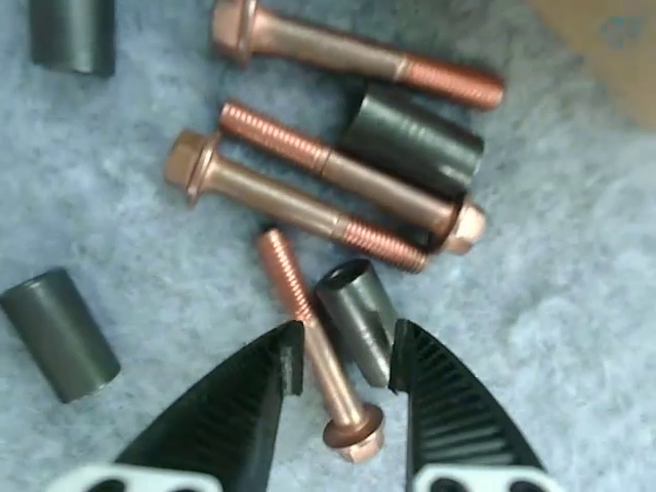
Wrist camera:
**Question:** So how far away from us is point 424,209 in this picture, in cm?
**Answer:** About 12.5 centimeters from the camera.

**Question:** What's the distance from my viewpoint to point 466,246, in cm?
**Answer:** Somewhere near 12.8 centimeters.

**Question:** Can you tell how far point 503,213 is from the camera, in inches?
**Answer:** 5.4 inches from the camera.

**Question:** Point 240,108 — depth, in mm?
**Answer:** I'd estimate 119 millimeters.

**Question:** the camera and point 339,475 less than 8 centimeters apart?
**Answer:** no

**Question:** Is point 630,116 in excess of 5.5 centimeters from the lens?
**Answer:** yes

